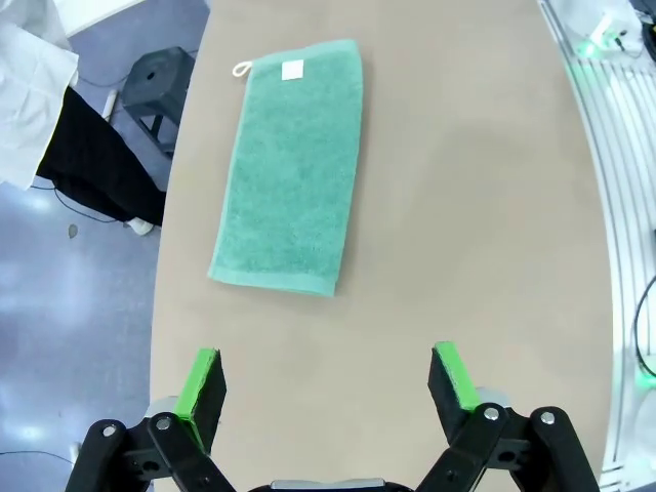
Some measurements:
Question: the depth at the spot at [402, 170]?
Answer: It's about 44.2 cm away.

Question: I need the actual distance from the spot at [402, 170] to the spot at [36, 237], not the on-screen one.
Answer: Estimated: 225.1 cm.

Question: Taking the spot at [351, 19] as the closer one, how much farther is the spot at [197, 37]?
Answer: 128.0 cm behind.

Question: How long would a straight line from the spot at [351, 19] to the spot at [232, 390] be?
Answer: That's roughly 56.7 cm.

